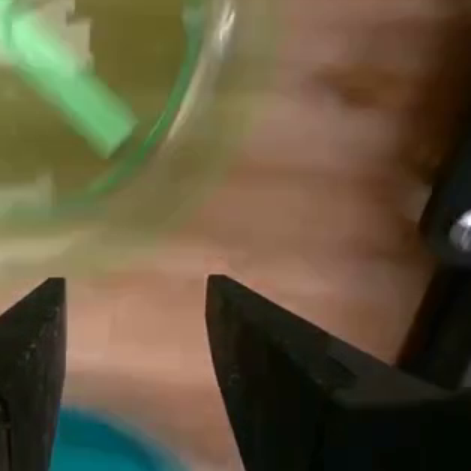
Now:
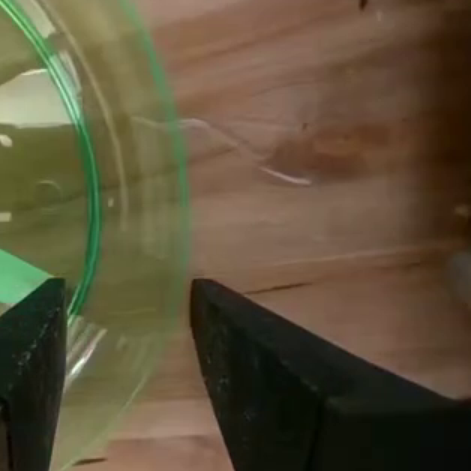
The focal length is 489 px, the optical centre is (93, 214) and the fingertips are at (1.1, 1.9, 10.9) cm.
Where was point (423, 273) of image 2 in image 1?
[381, 191]
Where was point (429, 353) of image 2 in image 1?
[369, 250]
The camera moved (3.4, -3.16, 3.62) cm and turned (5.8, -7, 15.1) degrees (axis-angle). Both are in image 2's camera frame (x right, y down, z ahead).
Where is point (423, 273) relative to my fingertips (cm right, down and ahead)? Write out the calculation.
In image 1: (381, 191)
Lens distortion: small
Corrected for the turn = (381, 191) rotated by (-5.8, 7, -15.1) degrees = (454, 152)
Parallax in y = 152 - 273 = -121 px
Pixels from centre = 152 - 214 = -62 px
Depth = (focal length × move down - pixels from centre × move ahead) / parallax = (489 × (-3.16) - (-62) × 3.62) / (-121) = (-1545.24 - (-224.44)) / (-121) = -1320.8 / (-121) = 10.9 cm
Right of the camera = (x - centre x) × depth / focal length = (423 - 93) × 10.9 / 489 = 7.4 cm
Down from the camera = (y - centre y) × depth / focal length = (273 - 214) × 10.9 / 489 = 1.3 cm
From the fingertips = (right, down, depth) - fingertips = (7.4, 1.3, 10.9) - (1.1, 1.9, 10.9) = (6.3, -0.6, 0.0) cm
Between the fingers? no
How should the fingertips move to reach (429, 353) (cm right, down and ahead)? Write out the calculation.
In image 1: (369, 250)
Lens distortion: small
Corrected for the turn = (369, 250) rotated by (-5.8, 7, -15.1) degrees = (462, 216)
Parallax in y = 216 - 353 = -137 px
Pixels from centre = 216 - 214 = 2 px
Depth = (focal length × move down - pixels from centre × move ahead) / parallax = (489 × (-3.16) - 2 × 3.62) / (-137) = (-1545.24 - 7.24) / (-137) = -1552.48 / (-137) = 11.3 cm
Right of the camera = (x - centre x) × depth / focal length = (429 - 93) × 11.3 / 489 = 7.8 cm
Down from the camera = (y - centre y) × depth / focal length = (353 - 214) × 11.3 / 489 = 3.2 cm
From the fingertips = (right, down, depth) - fingertips = (7.8, 3.2, 11.3) - (1.1, 1.9, 10.9) = (6.7, 1.3, 0.4) cm
Between the fingers? no
